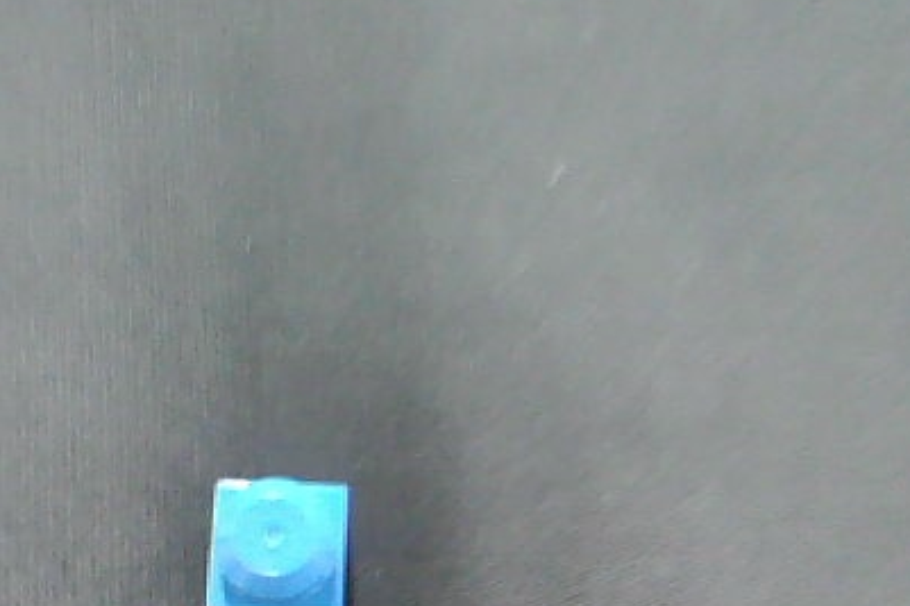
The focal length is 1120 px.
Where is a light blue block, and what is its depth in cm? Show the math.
Position in the image: (277, 534)
Opposite edges: (211, 547), (345, 555)
Size in the image = √((345 − 211)² + (555 − 547)²) = 134 px
Actual size ≈ 3.0 cm
Depth = focal length × actual size / size in the image = 1120 × 3.0 / 134 = 25.1 cm
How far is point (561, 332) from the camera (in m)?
0.322
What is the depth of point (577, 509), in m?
0.310
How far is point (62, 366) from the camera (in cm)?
31.1
